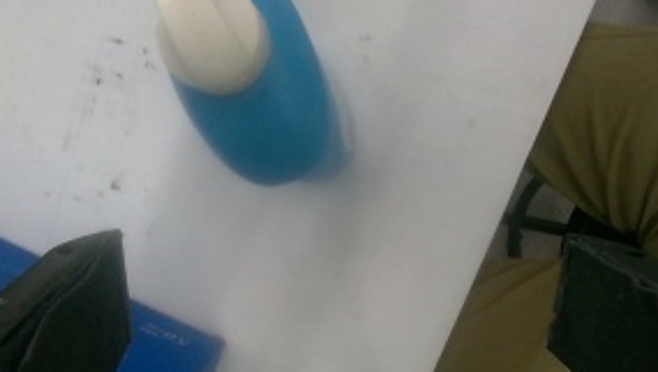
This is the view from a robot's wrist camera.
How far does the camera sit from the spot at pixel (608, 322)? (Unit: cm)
It's about 8.5 cm away.
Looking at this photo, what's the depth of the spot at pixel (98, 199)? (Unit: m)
0.359 m.
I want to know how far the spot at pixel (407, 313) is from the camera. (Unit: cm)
About 34.0 cm.
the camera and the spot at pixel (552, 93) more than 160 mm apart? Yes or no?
yes
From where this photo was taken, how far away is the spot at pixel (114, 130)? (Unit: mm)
Somewhere near 355 mm.
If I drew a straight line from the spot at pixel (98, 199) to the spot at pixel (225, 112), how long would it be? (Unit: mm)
They're about 239 mm apart.
